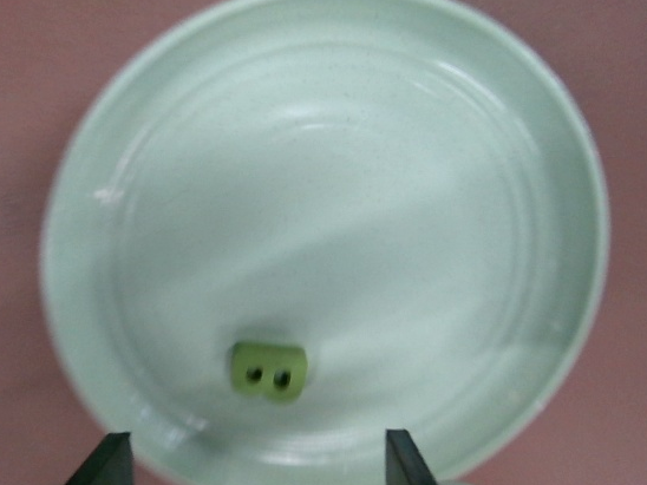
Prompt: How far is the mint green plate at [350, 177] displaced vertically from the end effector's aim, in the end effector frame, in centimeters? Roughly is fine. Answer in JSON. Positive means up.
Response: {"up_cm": 9}

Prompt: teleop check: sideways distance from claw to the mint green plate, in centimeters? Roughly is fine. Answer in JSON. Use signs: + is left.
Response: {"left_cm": -3}

